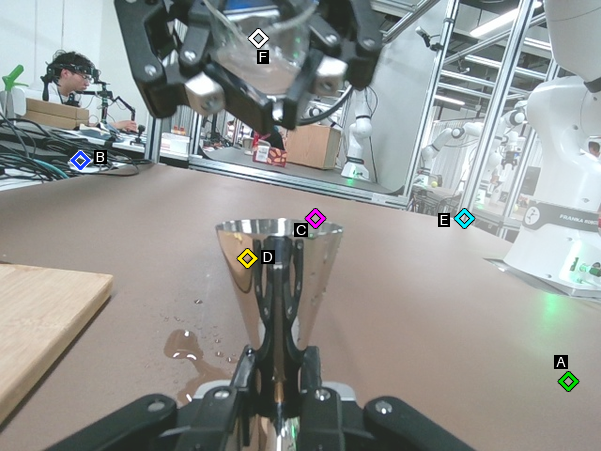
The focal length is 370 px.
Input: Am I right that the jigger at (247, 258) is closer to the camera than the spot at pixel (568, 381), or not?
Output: Yes.
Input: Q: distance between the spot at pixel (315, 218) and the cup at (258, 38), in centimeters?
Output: 69.2 cm.
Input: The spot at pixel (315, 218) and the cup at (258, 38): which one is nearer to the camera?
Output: The cup at (258, 38).
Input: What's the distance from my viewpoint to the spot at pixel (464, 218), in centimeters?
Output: 139.1 cm.
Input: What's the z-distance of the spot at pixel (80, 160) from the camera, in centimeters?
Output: 96.8 cm.
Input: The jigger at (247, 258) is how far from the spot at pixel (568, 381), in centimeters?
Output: 38.0 cm.
